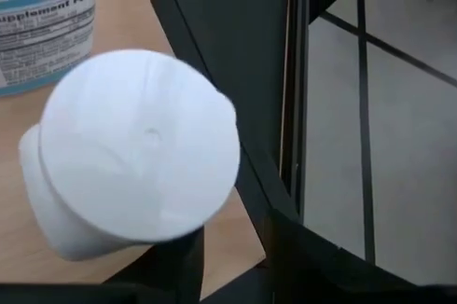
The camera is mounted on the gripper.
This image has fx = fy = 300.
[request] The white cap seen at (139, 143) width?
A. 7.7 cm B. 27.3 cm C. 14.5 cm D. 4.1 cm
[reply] D
